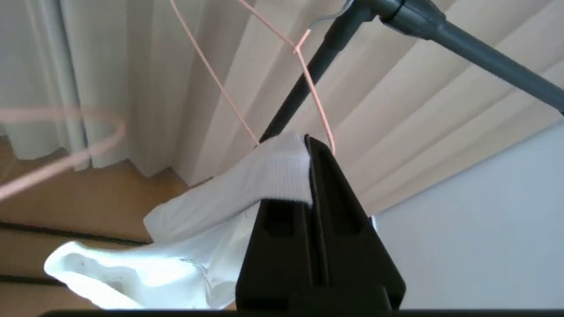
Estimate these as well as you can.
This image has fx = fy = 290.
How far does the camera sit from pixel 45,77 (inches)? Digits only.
33.0
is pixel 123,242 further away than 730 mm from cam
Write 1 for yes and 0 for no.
1
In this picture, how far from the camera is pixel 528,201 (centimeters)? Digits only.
94.6
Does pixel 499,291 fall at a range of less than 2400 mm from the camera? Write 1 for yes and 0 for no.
1
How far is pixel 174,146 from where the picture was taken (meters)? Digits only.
1.164
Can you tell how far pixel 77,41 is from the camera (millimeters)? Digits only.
677
